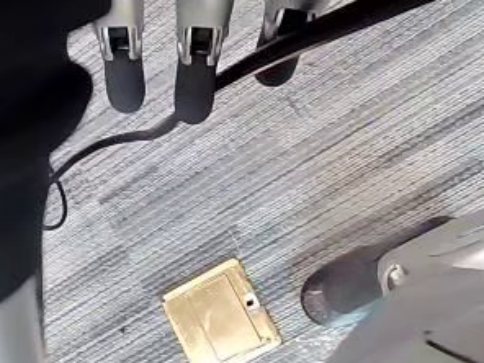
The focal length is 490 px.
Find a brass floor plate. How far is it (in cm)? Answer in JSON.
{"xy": [223, 319], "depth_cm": 58.3}
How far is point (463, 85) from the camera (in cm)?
54.7
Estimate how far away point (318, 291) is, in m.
0.555
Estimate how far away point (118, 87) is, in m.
0.174
